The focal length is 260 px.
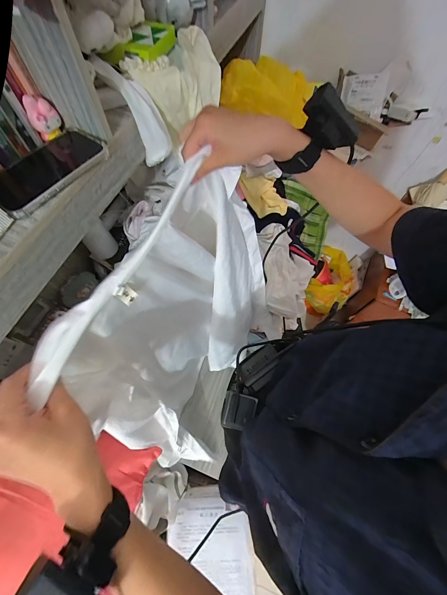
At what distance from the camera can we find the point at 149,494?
2.020 ft

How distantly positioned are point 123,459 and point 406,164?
146.4 centimetres

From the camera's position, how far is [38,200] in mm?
323

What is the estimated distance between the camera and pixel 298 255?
76.7cm

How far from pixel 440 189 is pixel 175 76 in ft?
4.05

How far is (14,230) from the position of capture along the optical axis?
0.31m

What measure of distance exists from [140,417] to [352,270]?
1647 mm

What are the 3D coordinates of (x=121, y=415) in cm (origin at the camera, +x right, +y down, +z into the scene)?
(-14.8, 17.2, 38.8)

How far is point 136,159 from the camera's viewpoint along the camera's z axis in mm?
459

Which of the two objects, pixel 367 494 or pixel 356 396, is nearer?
pixel 367 494

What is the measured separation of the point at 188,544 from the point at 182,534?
0.02m

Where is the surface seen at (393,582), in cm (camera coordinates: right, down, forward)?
(9.8, 16.4, 15.3)

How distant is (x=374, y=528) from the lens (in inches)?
6.75

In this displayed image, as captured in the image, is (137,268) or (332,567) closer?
(332,567)

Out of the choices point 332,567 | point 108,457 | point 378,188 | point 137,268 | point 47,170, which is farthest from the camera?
point 108,457

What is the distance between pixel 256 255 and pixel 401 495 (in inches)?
17.28

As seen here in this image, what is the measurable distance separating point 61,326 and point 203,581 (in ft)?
0.98

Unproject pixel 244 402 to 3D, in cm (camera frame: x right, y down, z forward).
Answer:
(3.3, 16.3, 41.1)

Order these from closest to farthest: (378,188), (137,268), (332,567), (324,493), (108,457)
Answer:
(332,567), (324,493), (137,268), (378,188), (108,457)

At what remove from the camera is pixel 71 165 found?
437 millimetres

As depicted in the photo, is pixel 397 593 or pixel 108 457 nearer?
pixel 397 593

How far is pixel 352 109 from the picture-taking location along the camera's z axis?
920 mm

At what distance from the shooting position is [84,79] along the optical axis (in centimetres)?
31.5
